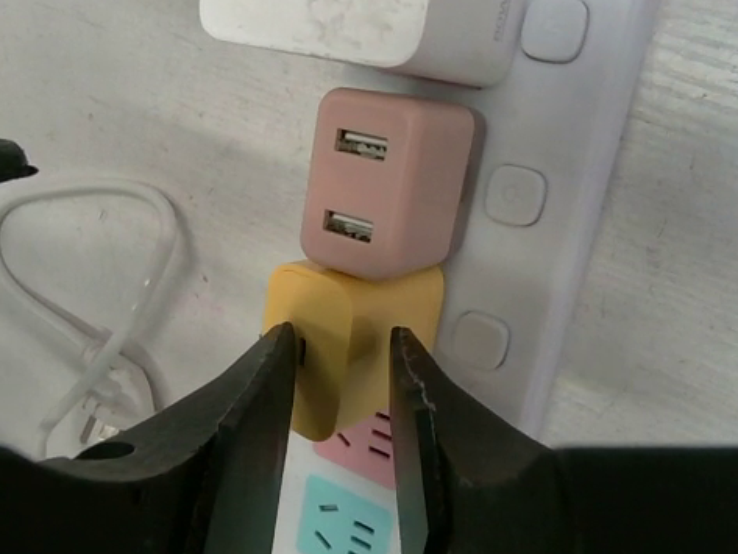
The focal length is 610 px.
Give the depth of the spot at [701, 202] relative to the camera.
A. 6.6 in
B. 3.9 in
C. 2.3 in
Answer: A
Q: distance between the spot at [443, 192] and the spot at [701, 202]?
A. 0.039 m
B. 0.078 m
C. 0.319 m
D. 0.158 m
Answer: B
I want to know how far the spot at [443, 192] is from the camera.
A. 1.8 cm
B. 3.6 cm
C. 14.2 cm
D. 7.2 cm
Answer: C
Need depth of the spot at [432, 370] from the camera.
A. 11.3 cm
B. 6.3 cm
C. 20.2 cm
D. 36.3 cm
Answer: A
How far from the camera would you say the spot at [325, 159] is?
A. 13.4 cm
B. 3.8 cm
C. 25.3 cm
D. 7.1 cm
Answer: A
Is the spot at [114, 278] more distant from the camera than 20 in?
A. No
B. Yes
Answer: A
